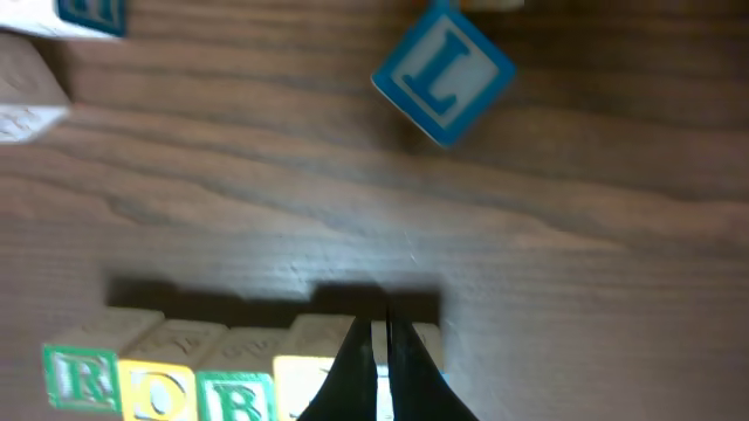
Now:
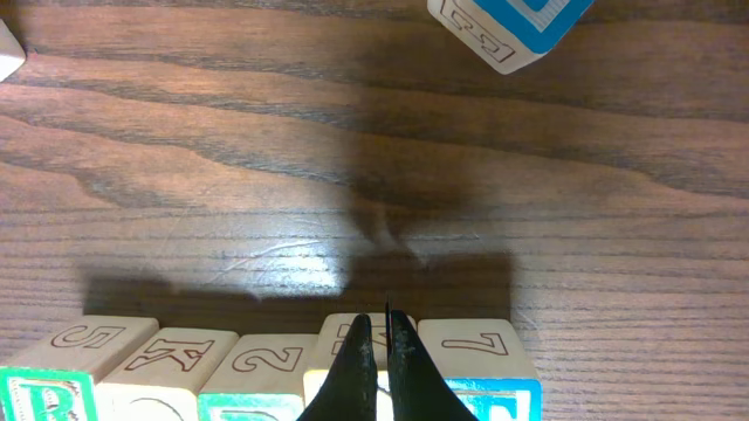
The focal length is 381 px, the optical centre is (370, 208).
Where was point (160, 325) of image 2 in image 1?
[166, 317]
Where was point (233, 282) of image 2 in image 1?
[225, 286]
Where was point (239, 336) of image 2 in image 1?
[228, 328]
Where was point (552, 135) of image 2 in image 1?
[472, 187]
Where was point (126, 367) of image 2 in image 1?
[141, 349]
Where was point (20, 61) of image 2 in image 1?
[68, 110]
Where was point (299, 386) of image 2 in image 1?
[270, 368]
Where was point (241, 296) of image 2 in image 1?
[231, 297]
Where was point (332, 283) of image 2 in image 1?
[302, 290]
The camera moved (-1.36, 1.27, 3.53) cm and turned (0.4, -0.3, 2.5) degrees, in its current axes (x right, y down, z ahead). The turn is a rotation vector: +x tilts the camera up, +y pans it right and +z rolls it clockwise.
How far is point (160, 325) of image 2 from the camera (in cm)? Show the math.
Same point in image 1: (166, 317)
Lens distortion: small
Corrected for the turn = (166, 317) rotated by (-0.4, 0.3, -2.5) degrees = (173, 328)
Parallax in x = 173 - 160 = 13 px
Pixels from centre = 173 - 370 = -197 px
Depth = (focal length · move right - pixels from centre · move ahead) / parallax = (381 · (-1.36) - (-197) · 3.53) / 13 = (-518.16 - (-695.41)) / 13 = 177.25 / 13 = 13.6 cm
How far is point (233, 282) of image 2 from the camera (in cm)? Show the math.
Same point in image 1: (225, 286)
Lens distortion: small
Corrected for the turn = (225, 286) rotated by (-0.4, 0.3, -2.5) degrees = (231, 295)
Parallax in y = 295 - 282 = 13 px
Pixels from centre = 295 - 208 = 87 px
Depth = (focal length · move down - pixels from centre · move ahead) / parallax = (381 · 1.27 - 87 · 3.53) / 13 = (483.87 - 307.11) / 13 = 176.76 / 13 = 13.6 cm
